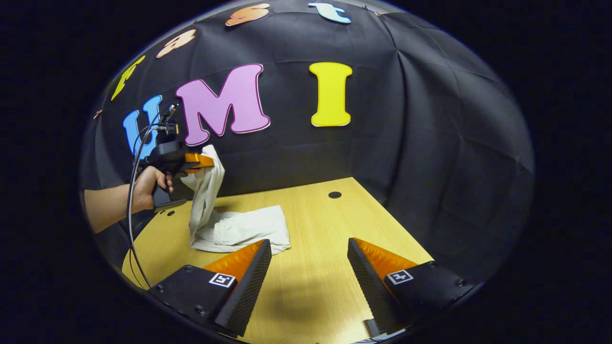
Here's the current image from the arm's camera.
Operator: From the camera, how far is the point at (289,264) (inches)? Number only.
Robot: 12.5
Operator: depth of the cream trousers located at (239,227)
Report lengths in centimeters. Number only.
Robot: 44.4
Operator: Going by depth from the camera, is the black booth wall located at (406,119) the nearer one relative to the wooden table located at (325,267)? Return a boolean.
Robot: false
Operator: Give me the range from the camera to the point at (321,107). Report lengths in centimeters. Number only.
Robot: 53.5
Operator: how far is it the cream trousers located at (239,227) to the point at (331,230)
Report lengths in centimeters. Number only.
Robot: 29.7
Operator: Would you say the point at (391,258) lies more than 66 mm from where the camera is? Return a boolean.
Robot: true
